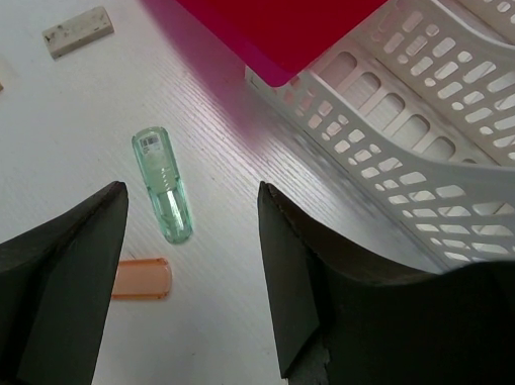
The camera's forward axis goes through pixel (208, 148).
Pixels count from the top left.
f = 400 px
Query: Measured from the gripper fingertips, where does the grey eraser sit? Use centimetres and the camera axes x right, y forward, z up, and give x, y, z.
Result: (-11.0, 16.5, 10.4)
